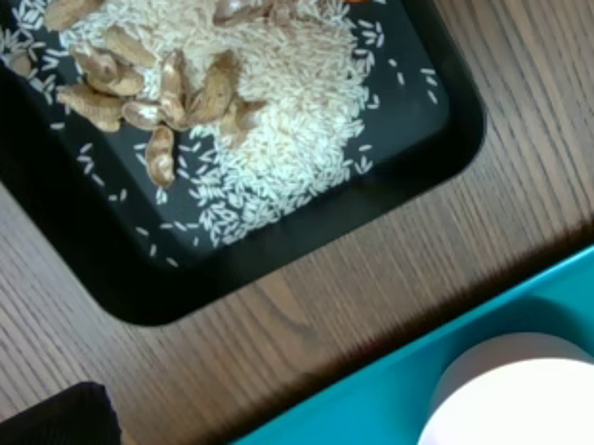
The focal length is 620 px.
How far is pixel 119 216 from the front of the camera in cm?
31.6

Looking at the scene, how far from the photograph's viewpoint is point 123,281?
0.306 m

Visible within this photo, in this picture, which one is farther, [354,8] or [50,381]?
[50,381]

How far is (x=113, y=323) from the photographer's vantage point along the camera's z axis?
343 millimetres

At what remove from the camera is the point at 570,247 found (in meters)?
0.299

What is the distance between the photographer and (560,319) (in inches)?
12.19

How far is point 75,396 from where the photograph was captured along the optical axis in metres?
0.095

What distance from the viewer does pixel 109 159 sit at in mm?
307

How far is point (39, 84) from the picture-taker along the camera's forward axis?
297mm

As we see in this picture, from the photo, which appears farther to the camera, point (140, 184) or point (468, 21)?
point (140, 184)

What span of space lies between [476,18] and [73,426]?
0.784 feet

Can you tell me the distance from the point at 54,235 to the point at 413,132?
16.1cm

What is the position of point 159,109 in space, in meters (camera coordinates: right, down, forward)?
(-0.059, -0.050, 0.288)

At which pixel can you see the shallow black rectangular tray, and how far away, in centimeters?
[430, 123], 28.3 centimeters

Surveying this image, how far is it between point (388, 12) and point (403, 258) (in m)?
0.120

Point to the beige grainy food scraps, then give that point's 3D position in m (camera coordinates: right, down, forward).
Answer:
(165,65), at (-0.055, -0.068, 0.280)

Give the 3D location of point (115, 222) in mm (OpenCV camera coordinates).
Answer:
(-84, 0, 315)

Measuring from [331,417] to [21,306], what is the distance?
169mm
